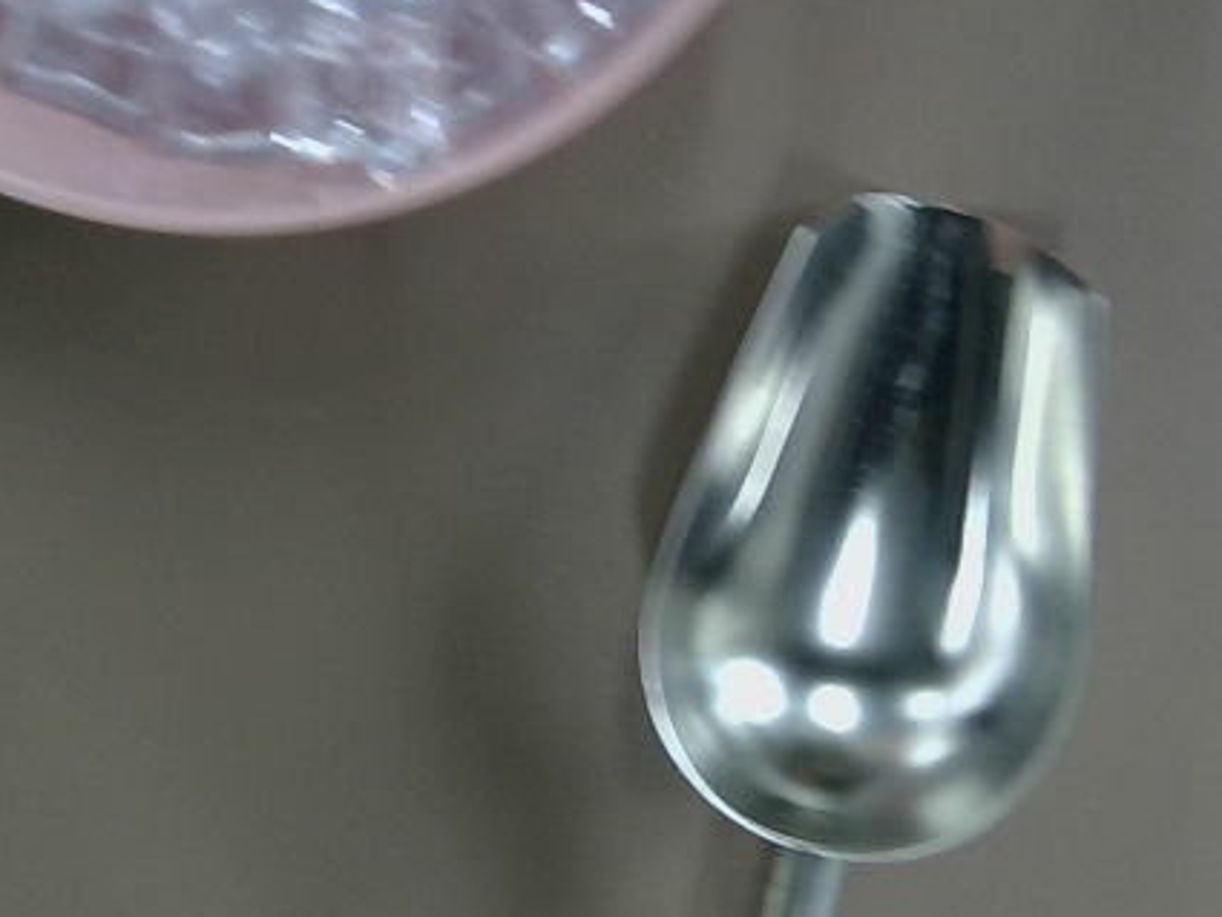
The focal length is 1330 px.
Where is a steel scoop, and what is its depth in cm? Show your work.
Pixel: (872, 573)
Opposite edges: (645, 602), (1049, 751)
Apparent size = √((1049 - 645)² + (751 - 602)²) = 431 px
Physical size ≈ 10.0 cm
Distance from the camera = focal length · physical size / apparent size = 1330 · 10.0 / 431 = 30.9 cm
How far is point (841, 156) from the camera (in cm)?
30.9
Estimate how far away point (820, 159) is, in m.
0.31
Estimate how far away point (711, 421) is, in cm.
32.1
